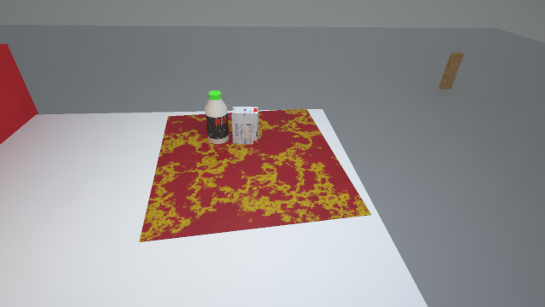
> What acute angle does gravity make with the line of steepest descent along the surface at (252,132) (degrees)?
0
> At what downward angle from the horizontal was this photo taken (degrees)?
34
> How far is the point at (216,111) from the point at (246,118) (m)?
0.08
